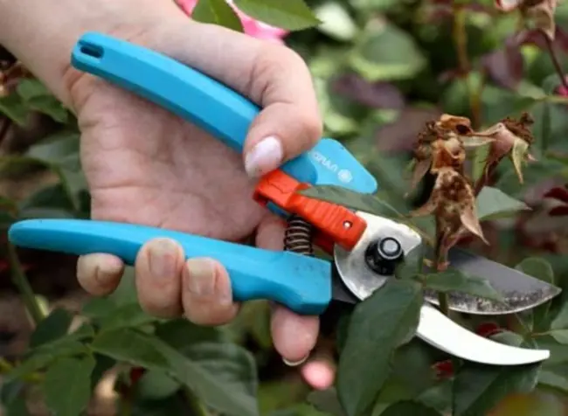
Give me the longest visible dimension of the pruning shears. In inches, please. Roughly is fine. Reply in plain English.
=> I'd put the pruning shears at 8 inches.
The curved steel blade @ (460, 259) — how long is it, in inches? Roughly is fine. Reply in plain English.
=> That's around 3 inches.
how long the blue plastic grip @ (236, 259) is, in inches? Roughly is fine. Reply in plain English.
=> That's around 5 inches.
